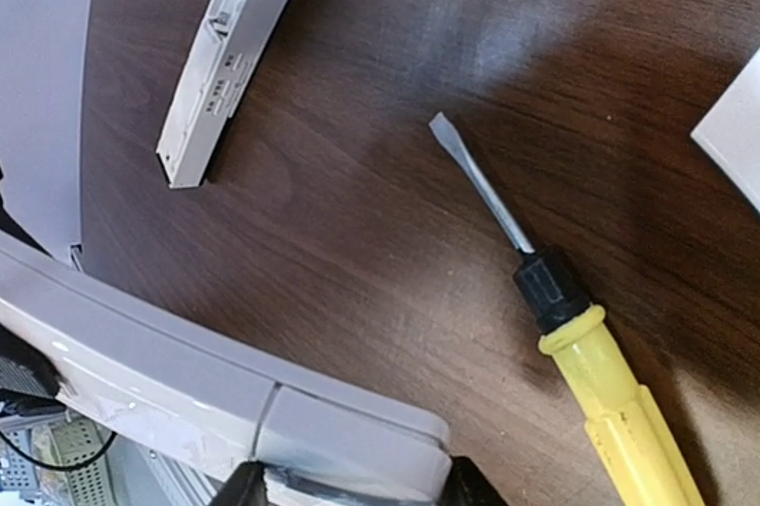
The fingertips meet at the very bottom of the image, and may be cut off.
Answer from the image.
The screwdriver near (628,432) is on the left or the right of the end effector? Right for the screwdriver near (628,432).
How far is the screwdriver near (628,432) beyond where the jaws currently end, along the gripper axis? Roughly 5mm.
